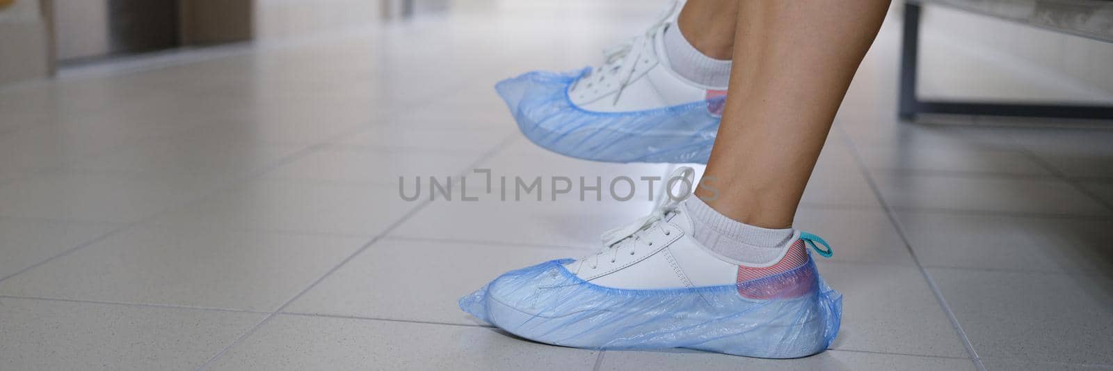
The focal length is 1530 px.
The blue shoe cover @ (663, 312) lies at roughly 118 centimetres from the camera.
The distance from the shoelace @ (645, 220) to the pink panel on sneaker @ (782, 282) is 12 centimetres.
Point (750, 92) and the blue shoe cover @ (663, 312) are 19 centimetres apart.
